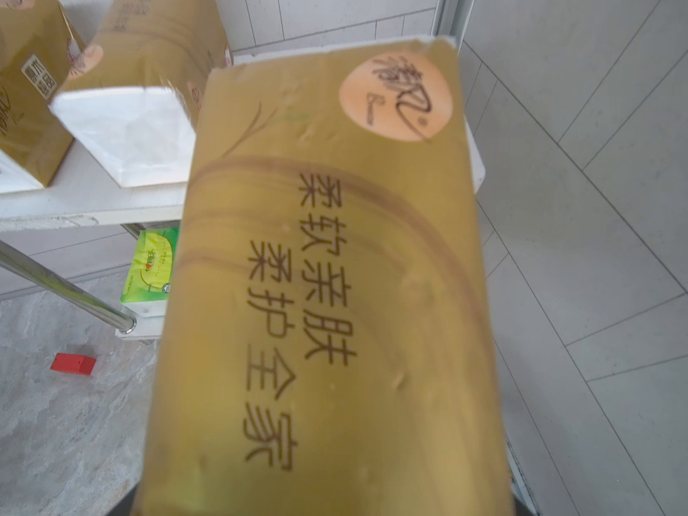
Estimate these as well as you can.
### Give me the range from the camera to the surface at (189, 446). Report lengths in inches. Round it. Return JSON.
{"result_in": 2}

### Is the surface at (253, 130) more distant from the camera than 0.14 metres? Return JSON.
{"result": false}

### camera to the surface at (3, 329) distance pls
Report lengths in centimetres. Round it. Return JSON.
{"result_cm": 54}

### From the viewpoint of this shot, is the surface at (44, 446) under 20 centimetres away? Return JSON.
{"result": false}

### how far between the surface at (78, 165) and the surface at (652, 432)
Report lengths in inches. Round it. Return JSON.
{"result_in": 22}

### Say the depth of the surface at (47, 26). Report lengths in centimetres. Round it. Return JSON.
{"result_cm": 24}

